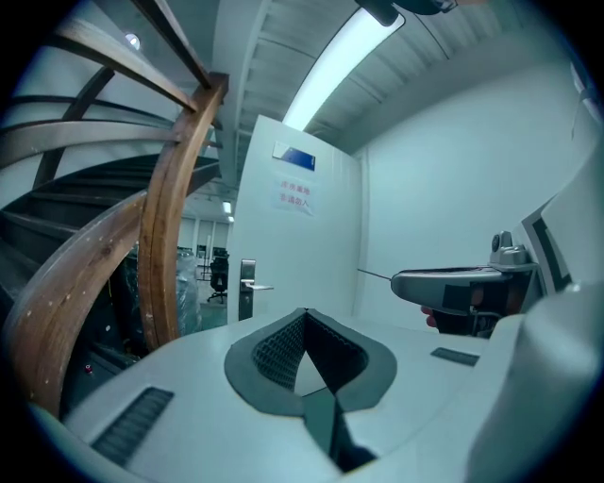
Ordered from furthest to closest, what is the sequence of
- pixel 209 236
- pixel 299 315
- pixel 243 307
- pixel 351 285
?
pixel 209 236, pixel 351 285, pixel 243 307, pixel 299 315

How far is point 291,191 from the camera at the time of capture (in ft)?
2.54

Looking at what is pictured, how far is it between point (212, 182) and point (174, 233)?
7.970ft

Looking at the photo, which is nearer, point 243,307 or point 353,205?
point 243,307

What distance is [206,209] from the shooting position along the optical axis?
3.27m

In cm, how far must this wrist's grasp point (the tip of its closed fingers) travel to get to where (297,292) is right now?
72.1

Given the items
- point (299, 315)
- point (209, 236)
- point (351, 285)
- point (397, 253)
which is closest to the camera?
point (299, 315)

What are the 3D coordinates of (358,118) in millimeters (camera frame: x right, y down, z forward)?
(539, -1211, 1100)

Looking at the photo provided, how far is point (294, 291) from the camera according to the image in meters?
0.78

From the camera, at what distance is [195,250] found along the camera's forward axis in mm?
3479

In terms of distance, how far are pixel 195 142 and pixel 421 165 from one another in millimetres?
1285

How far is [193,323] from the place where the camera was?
42.59 inches

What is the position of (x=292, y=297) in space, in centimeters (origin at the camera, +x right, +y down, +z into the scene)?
(-6.4, 32.2, 76.9)

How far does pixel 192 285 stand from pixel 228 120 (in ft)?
5.14

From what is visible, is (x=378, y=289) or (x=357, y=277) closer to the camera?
(x=378, y=289)

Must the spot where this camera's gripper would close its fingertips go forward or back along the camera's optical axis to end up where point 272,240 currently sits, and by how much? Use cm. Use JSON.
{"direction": "forward", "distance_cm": 61.3}

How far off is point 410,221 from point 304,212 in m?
0.63

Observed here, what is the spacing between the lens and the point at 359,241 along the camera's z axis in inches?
40.30

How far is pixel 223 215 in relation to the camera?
11.339 ft

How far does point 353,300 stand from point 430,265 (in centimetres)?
59.1

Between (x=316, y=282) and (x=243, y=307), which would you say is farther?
(x=316, y=282)

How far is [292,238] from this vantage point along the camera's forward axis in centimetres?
77.6

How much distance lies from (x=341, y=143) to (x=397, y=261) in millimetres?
1290

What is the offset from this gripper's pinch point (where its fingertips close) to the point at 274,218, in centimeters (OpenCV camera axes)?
(-16.1, -17.0, 61.8)

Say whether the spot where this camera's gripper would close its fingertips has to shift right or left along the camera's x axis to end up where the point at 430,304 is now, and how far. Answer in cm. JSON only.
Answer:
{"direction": "right", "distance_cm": 9.9}

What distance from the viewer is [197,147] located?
60.4 cm

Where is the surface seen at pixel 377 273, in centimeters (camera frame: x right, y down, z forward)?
(49.4, 21.6, 87.2)
